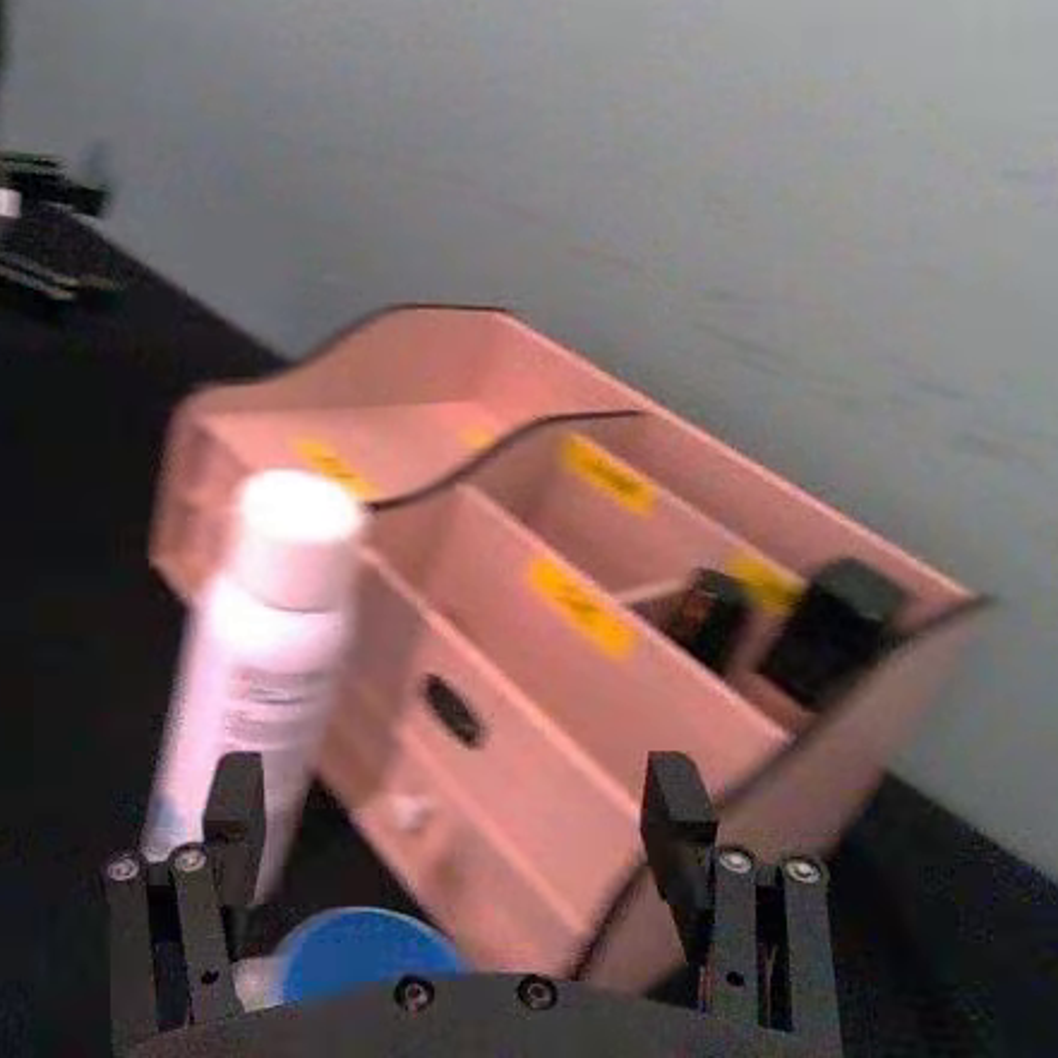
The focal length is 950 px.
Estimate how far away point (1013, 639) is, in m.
0.437
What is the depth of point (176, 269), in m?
0.830
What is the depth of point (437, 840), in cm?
33.9
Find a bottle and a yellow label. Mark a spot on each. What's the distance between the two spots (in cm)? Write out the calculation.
Bottle: at (269, 627), depth ≈ 25.3 cm
Yellow label: at (596, 620), depth ≈ 33.9 cm
Gap in the image plane ≈ 10.4 cm
Depth gap = 33.9 - 25.3 = 8.6 cm
Distance = √(gap in the image plane² + depth gap²) = √(10.4² + 8.6²) = 13.5 cm
